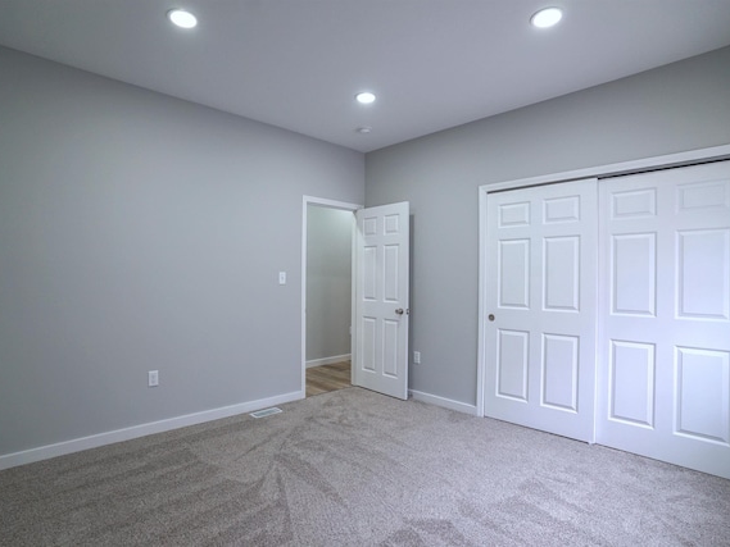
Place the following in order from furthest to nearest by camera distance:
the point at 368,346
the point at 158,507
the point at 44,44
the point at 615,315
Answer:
the point at 368,346
the point at 615,315
the point at 44,44
the point at 158,507

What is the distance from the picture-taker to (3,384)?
2.51 metres

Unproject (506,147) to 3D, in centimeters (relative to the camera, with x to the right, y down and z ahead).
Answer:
(128, -115, 363)

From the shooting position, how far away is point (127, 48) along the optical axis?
100 inches

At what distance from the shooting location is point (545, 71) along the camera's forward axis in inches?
114

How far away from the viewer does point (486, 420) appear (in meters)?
3.60

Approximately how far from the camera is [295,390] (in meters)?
4.11

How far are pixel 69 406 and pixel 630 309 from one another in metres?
4.19

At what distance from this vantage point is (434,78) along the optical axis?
2.99 meters

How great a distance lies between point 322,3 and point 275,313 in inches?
107

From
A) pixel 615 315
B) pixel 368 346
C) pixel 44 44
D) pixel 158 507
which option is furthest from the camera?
pixel 368 346

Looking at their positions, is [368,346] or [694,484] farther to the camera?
[368,346]

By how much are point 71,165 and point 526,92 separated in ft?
11.6

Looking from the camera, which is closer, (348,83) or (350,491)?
(350,491)

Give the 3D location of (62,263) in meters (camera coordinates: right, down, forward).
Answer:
(-2.17, -0.07, 2.73)

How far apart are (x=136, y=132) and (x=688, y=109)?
406 centimetres

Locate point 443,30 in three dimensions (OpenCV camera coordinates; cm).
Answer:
(47, -149, 241)

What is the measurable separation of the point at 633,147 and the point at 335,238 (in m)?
3.94

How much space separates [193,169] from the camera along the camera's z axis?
11.1 ft

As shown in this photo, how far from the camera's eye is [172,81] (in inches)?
118

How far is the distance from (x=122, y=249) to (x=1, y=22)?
5.02 feet

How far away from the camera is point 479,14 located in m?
2.27
